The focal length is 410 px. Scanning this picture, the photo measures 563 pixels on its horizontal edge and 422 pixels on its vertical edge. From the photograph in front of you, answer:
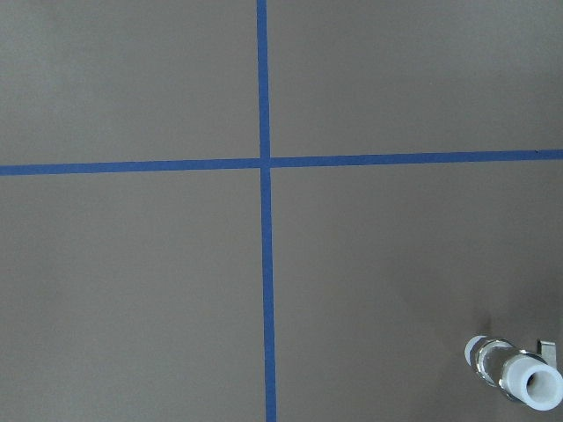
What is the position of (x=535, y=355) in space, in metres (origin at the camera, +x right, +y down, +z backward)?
(0.199, 0.112, -0.319)

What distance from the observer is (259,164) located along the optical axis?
40.9 centimetres

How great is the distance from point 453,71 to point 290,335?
0.309 metres

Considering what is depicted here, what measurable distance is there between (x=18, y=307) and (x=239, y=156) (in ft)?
0.871

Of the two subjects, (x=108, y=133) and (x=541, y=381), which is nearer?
(x=541, y=381)

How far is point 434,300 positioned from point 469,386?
8.8 cm

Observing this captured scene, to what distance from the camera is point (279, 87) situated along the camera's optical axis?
16.27 inches

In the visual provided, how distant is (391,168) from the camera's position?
406mm

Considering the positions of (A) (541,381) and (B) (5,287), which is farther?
(B) (5,287)

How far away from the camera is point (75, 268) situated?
406 mm

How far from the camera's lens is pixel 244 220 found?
40.6cm

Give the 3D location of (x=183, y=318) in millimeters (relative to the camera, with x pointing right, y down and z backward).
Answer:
(-96, 104, -401)

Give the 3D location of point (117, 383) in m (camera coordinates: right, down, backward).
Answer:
(-0.160, 0.167, -0.398)

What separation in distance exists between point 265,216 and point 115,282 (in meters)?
0.162

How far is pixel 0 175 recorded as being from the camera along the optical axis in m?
0.413

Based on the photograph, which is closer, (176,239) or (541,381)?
(541,381)

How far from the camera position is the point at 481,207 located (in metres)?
0.402

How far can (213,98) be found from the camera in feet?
1.357

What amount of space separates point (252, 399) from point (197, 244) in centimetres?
15.9

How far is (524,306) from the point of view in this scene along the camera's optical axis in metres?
0.396

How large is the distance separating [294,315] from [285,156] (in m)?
0.157
